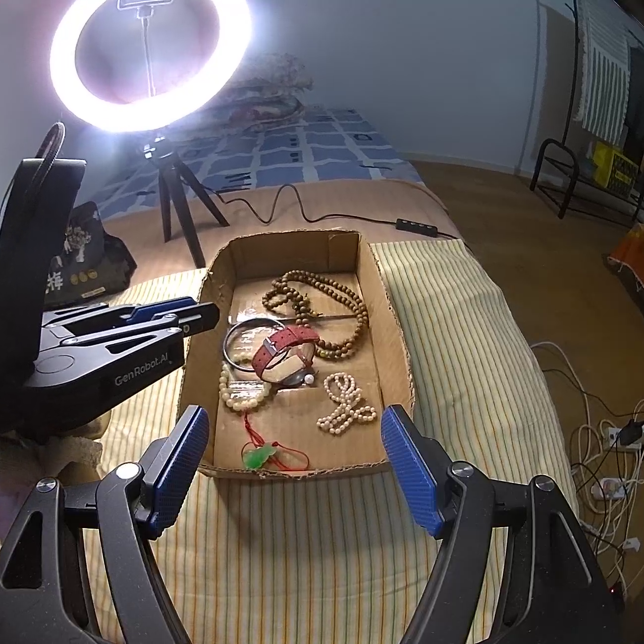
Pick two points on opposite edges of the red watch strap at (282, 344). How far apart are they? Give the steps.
True size ~ 5.9 cm
Opposite edges: (252, 365), (308, 328)
Size in pixels = sqrt((308 - 252)**2 + (365 - 328)**2) = 67 px
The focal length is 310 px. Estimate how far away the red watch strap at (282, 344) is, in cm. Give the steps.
Distance = focal length * true size / size in pixels = 310 * 5.9 / 67 = 27.3 cm
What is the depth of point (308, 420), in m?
0.261
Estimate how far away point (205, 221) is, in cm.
52.4
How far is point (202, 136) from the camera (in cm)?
97.4
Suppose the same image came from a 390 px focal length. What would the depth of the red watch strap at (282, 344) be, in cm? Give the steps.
Distance = focal length * true size / size in pixels = 390 * 5.9 / 67 = 34.3 cm
